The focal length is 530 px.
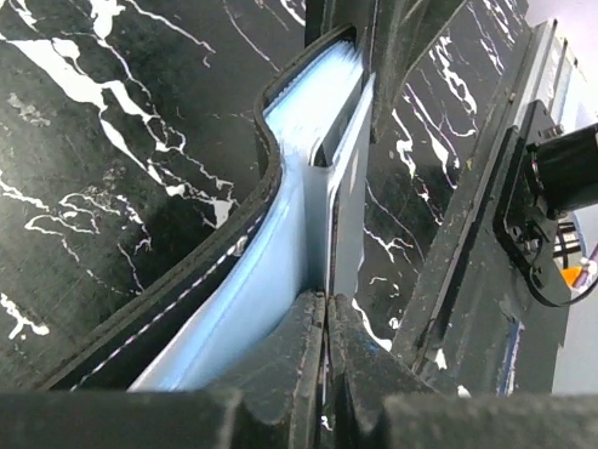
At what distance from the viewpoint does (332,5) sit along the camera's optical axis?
0.163 m

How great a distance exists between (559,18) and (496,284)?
423mm

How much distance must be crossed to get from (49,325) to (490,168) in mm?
327

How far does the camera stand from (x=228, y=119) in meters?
0.225

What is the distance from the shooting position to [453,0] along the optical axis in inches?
7.54

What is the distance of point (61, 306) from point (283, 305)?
0.081 metres

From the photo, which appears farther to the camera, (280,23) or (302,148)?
(280,23)

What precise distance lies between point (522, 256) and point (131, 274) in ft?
0.964

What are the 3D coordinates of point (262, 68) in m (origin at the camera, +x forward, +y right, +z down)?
(0.248, -0.016, -0.072)

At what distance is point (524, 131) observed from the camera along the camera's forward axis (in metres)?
0.448

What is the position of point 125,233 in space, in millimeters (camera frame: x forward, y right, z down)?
(179, -57, 3)

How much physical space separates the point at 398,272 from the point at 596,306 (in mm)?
294

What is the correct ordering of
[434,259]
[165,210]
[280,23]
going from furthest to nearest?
[434,259]
[280,23]
[165,210]

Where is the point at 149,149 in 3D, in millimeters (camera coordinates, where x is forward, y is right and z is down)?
(195, -54, -27)

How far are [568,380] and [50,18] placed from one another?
398 millimetres

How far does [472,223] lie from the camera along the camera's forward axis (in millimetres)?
350

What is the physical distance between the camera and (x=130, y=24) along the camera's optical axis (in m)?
0.204

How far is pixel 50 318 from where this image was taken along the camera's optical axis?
156mm

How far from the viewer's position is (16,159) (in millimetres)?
162

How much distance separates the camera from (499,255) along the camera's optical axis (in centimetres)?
36.4

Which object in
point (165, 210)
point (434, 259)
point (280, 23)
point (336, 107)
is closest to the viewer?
point (336, 107)

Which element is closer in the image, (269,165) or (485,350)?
(269,165)
